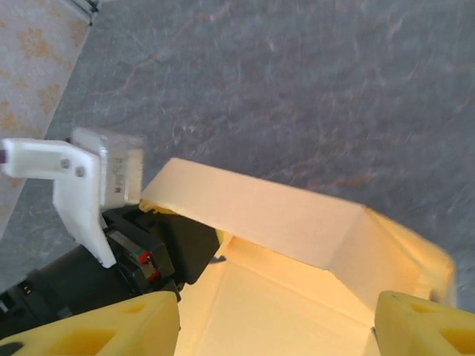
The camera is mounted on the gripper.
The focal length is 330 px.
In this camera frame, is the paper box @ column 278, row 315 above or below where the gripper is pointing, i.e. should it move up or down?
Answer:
down
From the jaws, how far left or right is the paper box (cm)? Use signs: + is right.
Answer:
0.2
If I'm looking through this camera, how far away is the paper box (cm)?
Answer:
27.4
